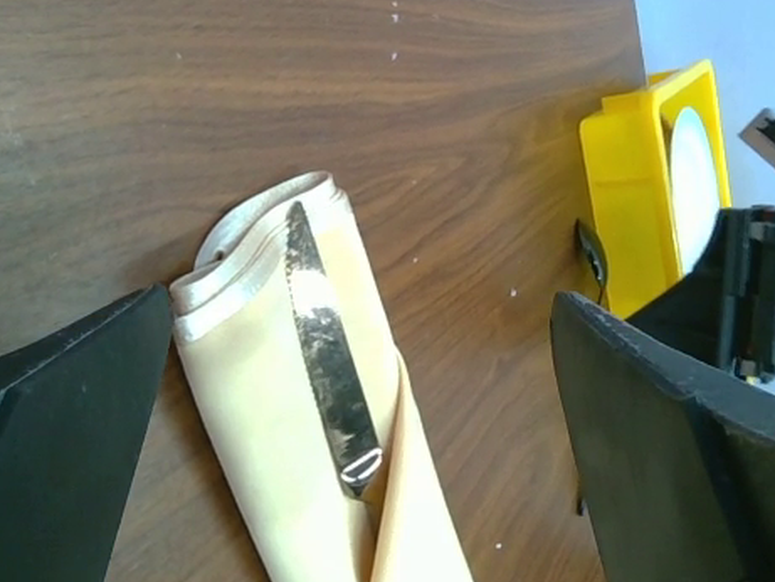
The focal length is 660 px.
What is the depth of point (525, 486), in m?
0.390
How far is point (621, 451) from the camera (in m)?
0.104
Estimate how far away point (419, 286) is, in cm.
31.6
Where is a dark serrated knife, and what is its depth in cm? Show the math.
Pixel: (321, 335)
Endpoints: (308, 374), (352, 361)
Apparent size = √((352 − 308)² + (374 − 361)²) = 46 px
Physical size ≈ 1.8 cm
Depth = focal length × physical size / apparent size = 660 × 1.8 / 46 = 25.8 cm
